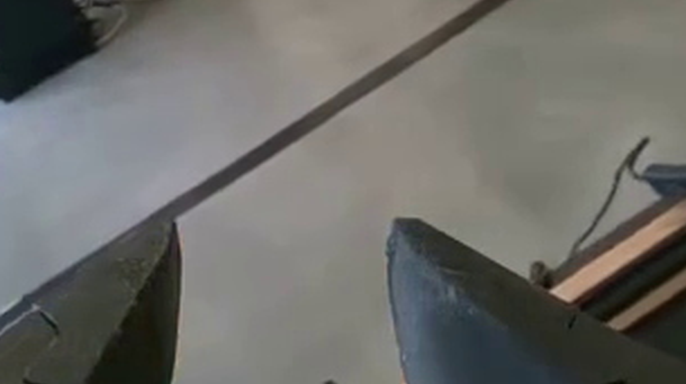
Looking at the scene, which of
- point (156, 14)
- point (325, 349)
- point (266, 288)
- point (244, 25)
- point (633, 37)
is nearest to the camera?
point (325, 349)

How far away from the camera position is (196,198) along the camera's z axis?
207.3cm

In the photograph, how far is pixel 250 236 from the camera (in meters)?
1.917

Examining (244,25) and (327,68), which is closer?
(327,68)

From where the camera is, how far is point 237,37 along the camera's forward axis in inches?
100.58

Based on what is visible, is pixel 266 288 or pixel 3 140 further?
pixel 3 140

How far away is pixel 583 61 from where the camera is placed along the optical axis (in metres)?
1.961

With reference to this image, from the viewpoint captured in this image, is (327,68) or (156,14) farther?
(156,14)

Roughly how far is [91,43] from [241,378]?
173.9cm

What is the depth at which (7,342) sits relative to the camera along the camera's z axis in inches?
2.54

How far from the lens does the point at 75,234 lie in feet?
7.018

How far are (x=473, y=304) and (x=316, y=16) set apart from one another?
2.481 metres

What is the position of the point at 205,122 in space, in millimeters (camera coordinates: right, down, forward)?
(-442, -223, 2291)

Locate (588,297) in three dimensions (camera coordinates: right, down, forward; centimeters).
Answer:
(17.7, 7.6, 58.2)

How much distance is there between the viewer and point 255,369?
165.8 centimetres

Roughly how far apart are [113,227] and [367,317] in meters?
0.871

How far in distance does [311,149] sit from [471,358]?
1.990m

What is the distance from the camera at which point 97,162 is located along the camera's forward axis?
2336 mm

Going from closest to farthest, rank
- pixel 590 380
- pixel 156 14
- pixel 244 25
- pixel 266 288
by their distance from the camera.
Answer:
pixel 590 380 → pixel 266 288 → pixel 244 25 → pixel 156 14

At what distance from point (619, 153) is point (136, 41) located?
182.3cm

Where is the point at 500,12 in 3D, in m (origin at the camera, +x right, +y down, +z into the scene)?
(0.450, -0.527, 2.182)

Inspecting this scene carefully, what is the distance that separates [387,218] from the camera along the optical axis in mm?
1818

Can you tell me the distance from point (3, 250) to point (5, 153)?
511mm
